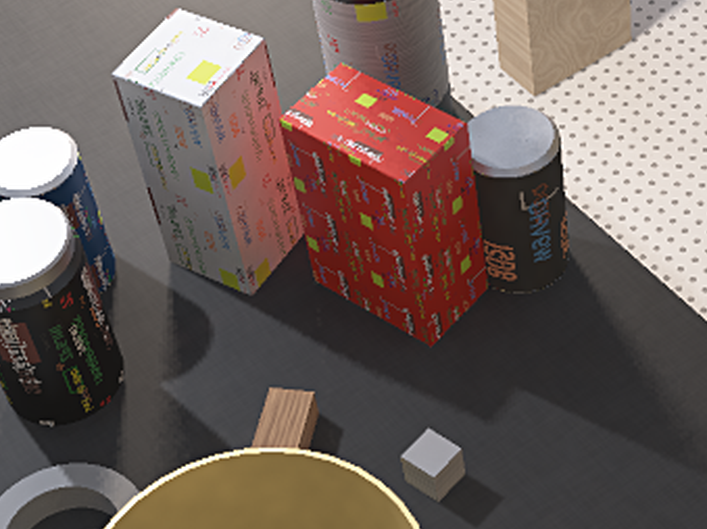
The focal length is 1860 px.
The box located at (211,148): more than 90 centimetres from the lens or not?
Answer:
yes
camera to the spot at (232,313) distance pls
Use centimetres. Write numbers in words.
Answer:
one hundred twenty-nine centimetres
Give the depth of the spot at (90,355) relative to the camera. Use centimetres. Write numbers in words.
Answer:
one hundred twenty-one centimetres
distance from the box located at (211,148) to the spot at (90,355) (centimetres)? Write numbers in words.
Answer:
sixteen centimetres
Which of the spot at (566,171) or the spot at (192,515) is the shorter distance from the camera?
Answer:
the spot at (192,515)
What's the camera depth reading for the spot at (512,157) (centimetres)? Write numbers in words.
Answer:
one hundred nineteen centimetres
